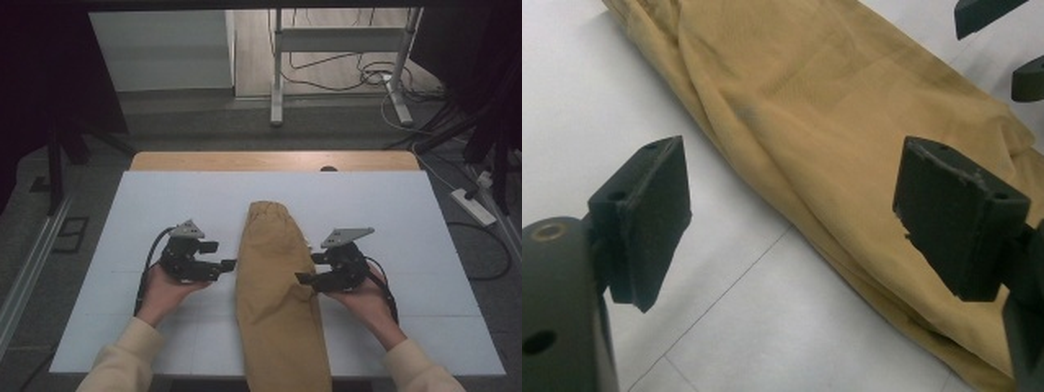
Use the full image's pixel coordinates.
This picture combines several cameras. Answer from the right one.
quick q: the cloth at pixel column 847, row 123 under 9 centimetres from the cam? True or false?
false
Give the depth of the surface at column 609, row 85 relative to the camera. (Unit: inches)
The camera is 7.2 inches from the surface at column 609, row 85.
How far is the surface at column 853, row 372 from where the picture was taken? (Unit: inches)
The surface at column 853, row 372 sits about 5.6 inches away.
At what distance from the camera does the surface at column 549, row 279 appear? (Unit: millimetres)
Looks like 60 millimetres.
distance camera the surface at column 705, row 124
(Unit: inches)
The depth is 6.8 inches.
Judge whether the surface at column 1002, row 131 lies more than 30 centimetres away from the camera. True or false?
false
